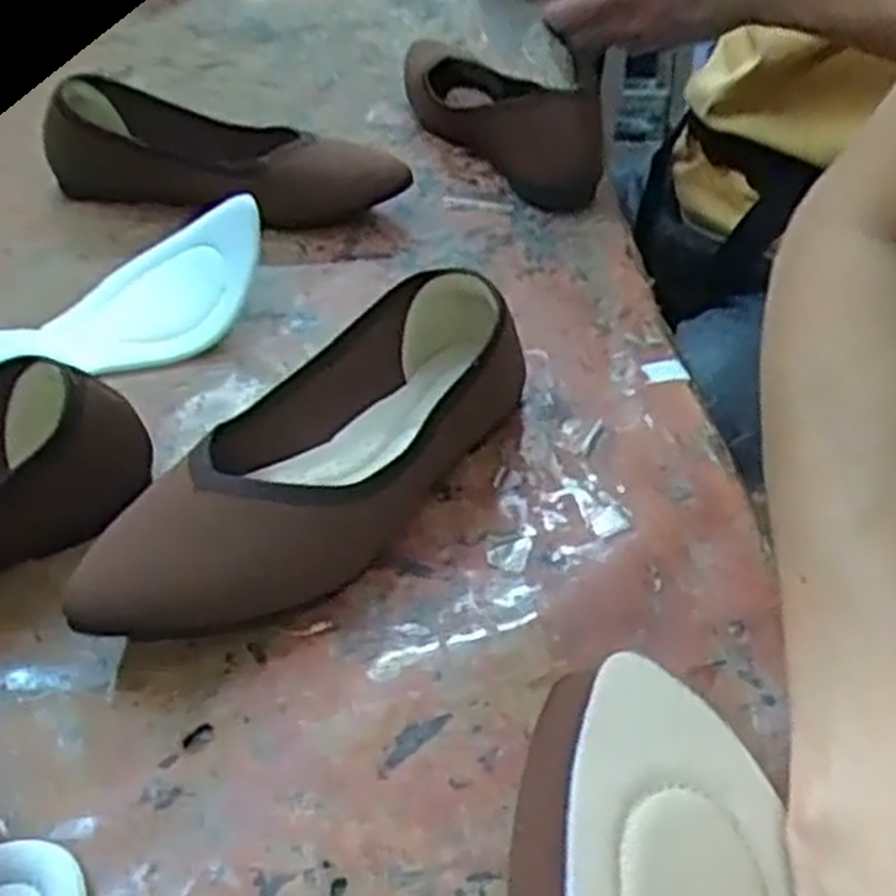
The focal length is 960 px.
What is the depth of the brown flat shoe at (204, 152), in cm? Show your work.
Opposite edges: (43, 131), (411, 185)
Actual size across the line of sight ≈ 25.6 cm
Size in pixels = √((411 - 43)² + (185 - 131)²) = 372 px
Depth = focal length · actual size / size in pixels = 960 · 25.6 / 372 = 66.1 cm
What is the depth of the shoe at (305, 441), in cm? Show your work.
Opposite edges: (75, 631), (501, 295)
Actual size across the line of sight ≈ 24.1 cm
Size in pixels = √((501 - 75)² + (631 - 295)²) = 543 px
Depth = focal length · actual size / size in pixels = 960 · 24.1 / 543 = 42.6 cm
